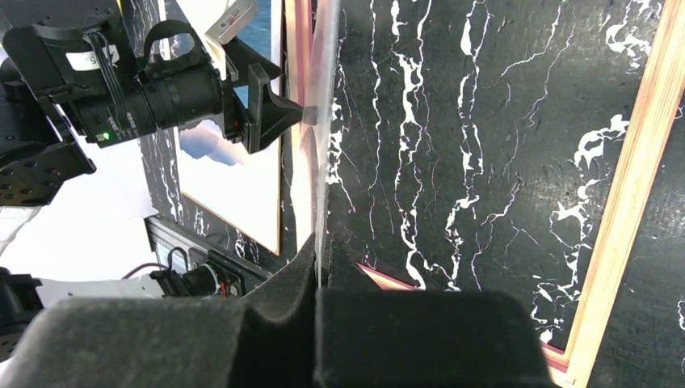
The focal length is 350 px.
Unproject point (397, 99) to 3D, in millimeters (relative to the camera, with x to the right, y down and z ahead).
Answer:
(52, -95, 339)

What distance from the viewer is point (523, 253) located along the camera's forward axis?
0.984ft

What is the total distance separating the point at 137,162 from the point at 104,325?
0.94m

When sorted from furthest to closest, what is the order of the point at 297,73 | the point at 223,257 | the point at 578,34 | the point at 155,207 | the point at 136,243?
1. the point at 136,243
2. the point at 155,207
3. the point at 223,257
4. the point at 297,73
5. the point at 578,34

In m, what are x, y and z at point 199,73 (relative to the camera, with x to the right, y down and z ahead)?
(-0.123, -0.106, 0.299)

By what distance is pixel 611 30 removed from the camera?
0.738ft

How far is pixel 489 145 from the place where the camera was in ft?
0.97

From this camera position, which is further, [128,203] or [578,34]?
[128,203]

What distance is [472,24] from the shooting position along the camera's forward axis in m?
0.28

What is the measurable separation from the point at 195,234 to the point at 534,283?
0.64 meters

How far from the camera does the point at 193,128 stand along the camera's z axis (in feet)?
1.99

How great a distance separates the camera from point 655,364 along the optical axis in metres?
0.26

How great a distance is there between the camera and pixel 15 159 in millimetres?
239

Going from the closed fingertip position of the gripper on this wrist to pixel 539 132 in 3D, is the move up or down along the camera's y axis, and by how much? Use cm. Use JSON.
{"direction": "up", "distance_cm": 6.8}

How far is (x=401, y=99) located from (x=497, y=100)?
8.9cm

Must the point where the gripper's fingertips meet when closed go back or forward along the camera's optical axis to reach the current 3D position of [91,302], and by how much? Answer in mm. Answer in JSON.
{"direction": "back", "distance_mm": 116}

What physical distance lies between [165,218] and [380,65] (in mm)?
689

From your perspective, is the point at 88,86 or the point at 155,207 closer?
the point at 88,86

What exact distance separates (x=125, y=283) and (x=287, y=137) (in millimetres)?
360

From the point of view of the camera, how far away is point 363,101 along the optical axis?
36.5 centimetres

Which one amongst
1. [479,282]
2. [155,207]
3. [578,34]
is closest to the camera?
[578,34]

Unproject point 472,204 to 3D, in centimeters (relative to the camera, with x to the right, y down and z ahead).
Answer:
(11.8, 0.6, 31.9)

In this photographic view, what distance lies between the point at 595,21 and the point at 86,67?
0.34m

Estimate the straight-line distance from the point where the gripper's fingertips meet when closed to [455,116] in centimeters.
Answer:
21.0

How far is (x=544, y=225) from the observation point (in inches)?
11.16

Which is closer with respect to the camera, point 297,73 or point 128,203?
point 297,73

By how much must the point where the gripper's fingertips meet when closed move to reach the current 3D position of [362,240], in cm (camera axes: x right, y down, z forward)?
(3.1, 3.4, 27.1)
